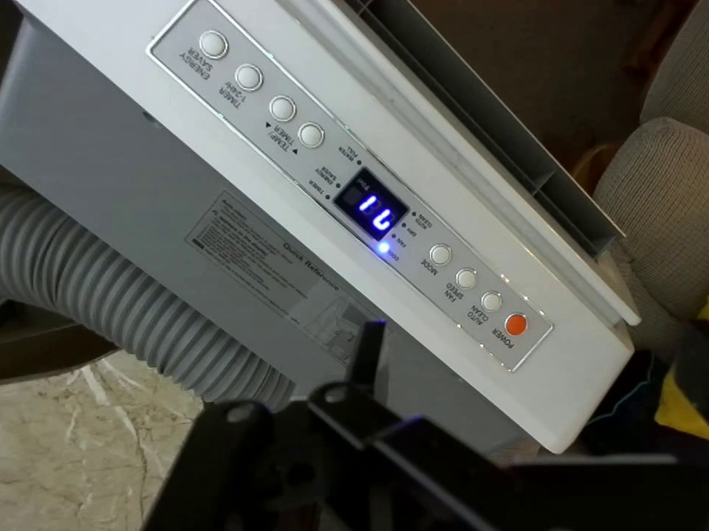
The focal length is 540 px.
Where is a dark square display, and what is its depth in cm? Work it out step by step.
Position in the image: (366, 201)
Endpoints: (347, 183), (393, 225)
Size in the image = sqrt((393 - 347)^2 + (225 - 183)^2) = 62 px
Physical size ≈ 4.0 cm
Distance = focal length * physical size / size in the image = 540 * 4.0 / 62 = 34.8 cm
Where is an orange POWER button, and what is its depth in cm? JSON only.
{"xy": [517, 323], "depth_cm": 38.8}
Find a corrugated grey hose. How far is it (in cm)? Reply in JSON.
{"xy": [35, 260], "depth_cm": 56.3}
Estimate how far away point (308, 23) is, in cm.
32.6
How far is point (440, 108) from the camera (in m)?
0.366
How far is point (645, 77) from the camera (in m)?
1.025
